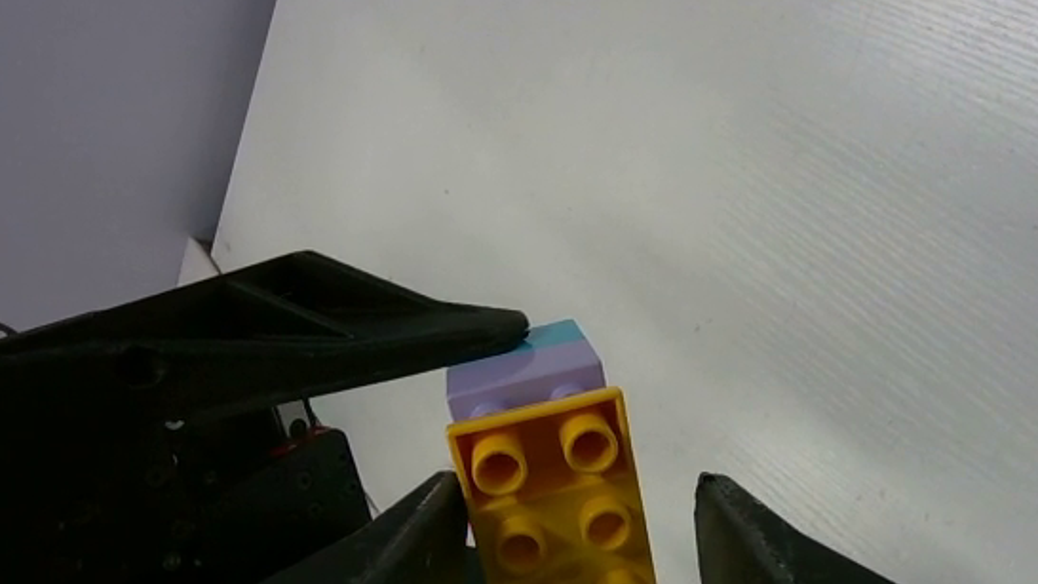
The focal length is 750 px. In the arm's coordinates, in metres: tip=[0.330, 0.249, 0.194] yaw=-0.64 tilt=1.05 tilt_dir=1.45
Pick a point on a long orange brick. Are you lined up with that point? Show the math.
Long orange brick: at (557, 550)
Going straight down, the gripper lands at: (579, 488)
Gap right in the picture ≈ 0.003 m
Gap up in the picture ≈ -0.011 m
Picture right, in the arm's axes = (cos(yaw), sin(yaw)) = (cos(-0.64), sin(-0.64)) = (0.802, -0.597)
Picture up, in the arm's axes = (-sin(yaw), cos(yaw)) = (0.597, 0.802)
Move = gap right × picture right + gap up × picture up = 0.003 × (0.802, -0.597) + (-0.011) × (0.597, 0.802) = (-0.004, -0.011) m
New position = tip + move = (0.330, 0.249) + (-0.004, -0.011) = (0.326, 0.238) m
Distance to move = √((-0.004)² + (-0.011)²) = 0.012 m
Lined up (within 0.02 m)? 0.012 < 0.02, so yes
